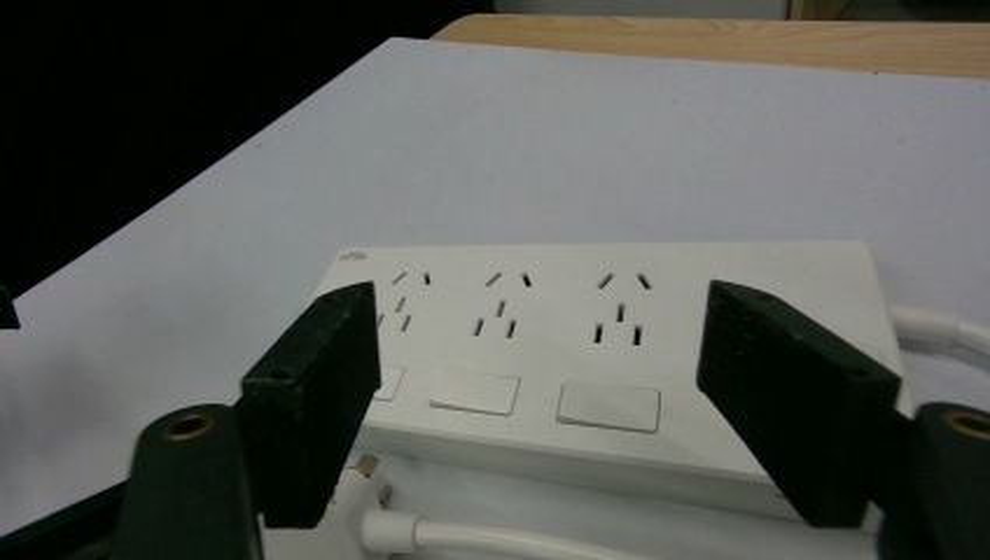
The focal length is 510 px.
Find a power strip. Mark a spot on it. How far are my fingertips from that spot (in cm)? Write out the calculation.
Where the fingertips would meet: at (534, 309), depth: about 11.2 cm
Power strip: at (540, 334), depth: about 17.6 cm
Forward = object depth - fingertip depth = 17.6 - 11.2 = 6.4 cm
Right of the fingertips: about 0.7 cm
Down from the fingertips: about 1.3 cm
Distance = sqrt(forward^2 + right^2 + down^2) = sqrt(6.4^2 + 0.7^2 + 1.3^2) = 6.6 cm
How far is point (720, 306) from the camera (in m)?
0.094
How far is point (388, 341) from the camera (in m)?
0.195
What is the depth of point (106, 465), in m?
0.227
